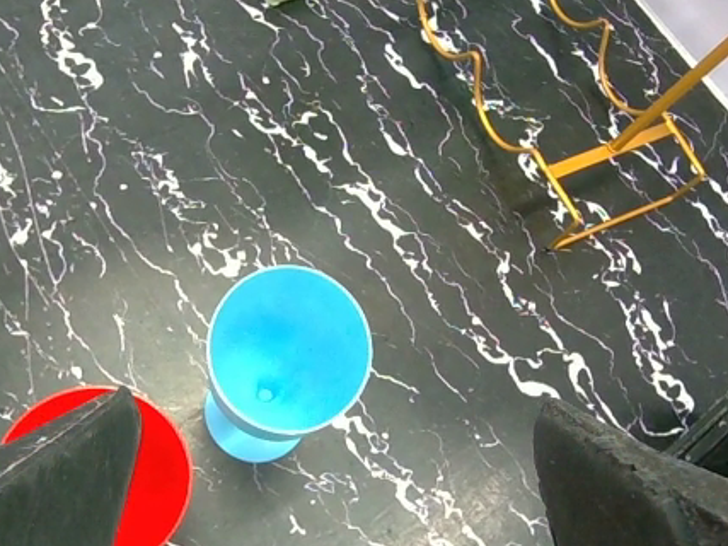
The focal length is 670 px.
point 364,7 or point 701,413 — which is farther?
point 364,7

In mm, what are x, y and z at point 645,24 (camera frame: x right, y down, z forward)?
(291, -256, 719)

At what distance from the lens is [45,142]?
0.504 metres

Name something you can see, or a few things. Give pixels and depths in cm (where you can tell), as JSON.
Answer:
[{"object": "bench", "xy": [63, 166], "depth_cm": 50.1}, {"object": "red glass", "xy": [152, 475]}]

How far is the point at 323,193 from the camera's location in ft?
1.799

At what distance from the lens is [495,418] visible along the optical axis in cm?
51.3

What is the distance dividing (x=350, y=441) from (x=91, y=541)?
36.9cm

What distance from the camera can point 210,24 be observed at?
1.909ft

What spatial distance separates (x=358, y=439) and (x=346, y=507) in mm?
49

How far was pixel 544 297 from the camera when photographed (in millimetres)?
565

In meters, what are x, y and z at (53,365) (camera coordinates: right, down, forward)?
(-0.212, 0.063, 0.445)

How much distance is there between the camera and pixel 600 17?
0.706 m

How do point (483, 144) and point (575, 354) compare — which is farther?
point (483, 144)

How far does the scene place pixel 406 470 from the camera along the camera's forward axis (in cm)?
48.0

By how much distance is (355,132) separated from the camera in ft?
1.896

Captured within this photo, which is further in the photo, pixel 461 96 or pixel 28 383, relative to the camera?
pixel 461 96

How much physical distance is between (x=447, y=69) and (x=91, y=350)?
398 millimetres

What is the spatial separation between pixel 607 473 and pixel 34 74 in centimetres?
54.5
